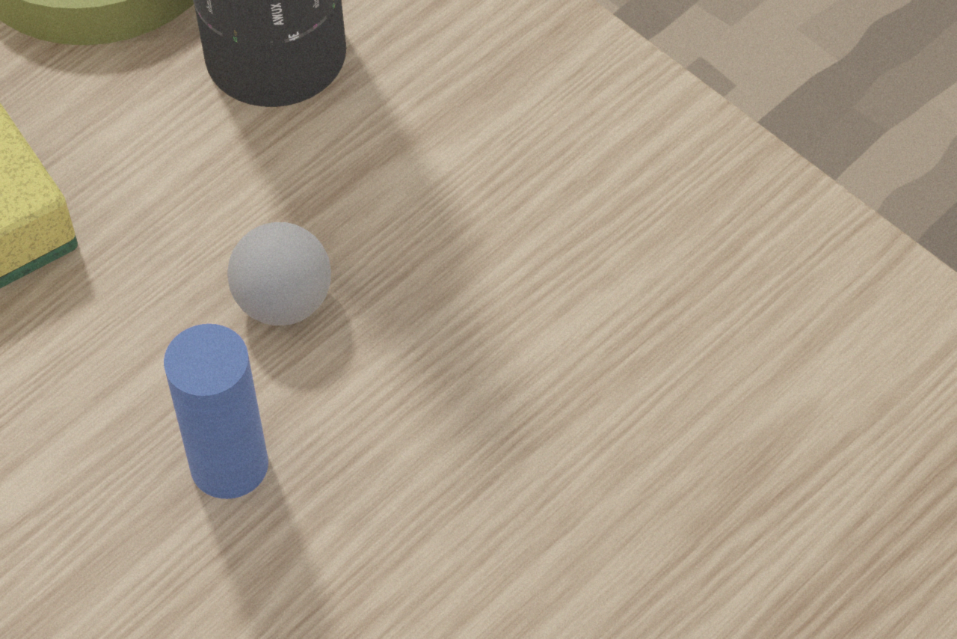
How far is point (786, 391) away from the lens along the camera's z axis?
0.890 m

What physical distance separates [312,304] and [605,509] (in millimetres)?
137

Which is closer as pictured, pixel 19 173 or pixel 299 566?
pixel 299 566

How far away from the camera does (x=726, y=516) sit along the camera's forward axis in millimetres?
861

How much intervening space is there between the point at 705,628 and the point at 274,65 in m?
0.290

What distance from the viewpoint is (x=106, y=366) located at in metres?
0.901

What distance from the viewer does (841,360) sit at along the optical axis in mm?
897

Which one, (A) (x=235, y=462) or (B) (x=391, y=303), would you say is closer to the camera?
(A) (x=235, y=462)

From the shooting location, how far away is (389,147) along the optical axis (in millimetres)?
955

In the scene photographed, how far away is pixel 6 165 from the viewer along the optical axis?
0.912 metres

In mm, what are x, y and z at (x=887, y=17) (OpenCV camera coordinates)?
(366, -270, 2087)

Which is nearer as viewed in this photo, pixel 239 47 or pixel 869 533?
pixel 869 533

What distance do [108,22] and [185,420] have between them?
0.740 feet

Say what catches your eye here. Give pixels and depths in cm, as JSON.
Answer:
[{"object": "cylinder", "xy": [217, 410], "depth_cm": 81.5}]

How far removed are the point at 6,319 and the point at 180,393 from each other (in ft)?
0.441

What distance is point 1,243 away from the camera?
0.900 m

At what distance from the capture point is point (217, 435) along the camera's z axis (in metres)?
0.829

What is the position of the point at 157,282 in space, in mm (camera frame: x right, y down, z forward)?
(-127, -15, 922)
